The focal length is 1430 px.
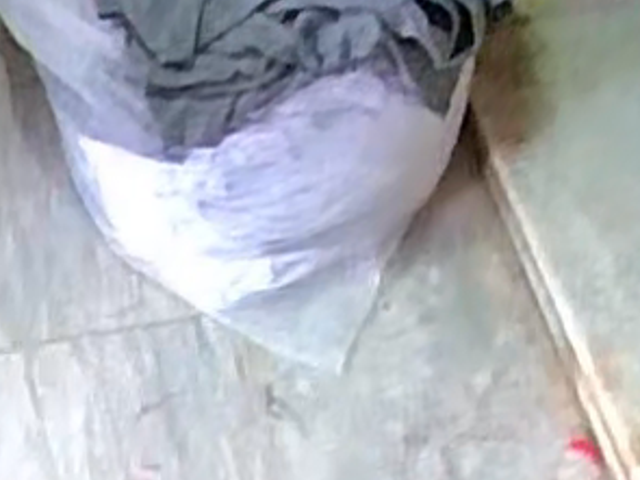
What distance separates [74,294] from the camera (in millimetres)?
1484

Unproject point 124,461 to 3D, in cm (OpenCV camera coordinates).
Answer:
(-18.7, 21.2, 137.0)

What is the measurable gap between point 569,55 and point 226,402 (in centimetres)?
62.9

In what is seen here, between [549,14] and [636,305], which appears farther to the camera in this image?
[549,14]

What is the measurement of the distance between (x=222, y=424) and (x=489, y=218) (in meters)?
0.384

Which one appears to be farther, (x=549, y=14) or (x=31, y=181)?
(x=549, y=14)

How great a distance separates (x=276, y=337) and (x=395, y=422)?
0.480ft

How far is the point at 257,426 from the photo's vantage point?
1.400 metres

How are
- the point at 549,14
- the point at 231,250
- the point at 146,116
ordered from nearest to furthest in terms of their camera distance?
the point at 146,116
the point at 231,250
the point at 549,14

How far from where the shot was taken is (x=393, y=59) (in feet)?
4.189

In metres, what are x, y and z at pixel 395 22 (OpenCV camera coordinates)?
(0.066, -0.190, 1.259)

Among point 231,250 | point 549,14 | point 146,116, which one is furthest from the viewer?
point 549,14

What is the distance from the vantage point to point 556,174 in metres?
1.615

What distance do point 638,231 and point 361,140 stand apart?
1.188 ft

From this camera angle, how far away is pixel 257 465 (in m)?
1.374

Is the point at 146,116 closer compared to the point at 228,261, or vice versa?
the point at 146,116

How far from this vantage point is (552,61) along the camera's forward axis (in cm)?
172.3

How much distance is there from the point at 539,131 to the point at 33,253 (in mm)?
587

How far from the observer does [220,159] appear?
4.404 feet

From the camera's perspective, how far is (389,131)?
136.5 centimetres

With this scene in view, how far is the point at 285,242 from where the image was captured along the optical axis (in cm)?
145.4

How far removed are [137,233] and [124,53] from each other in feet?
0.787

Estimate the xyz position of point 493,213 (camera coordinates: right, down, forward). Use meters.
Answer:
(0.186, -0.028, 1.571)
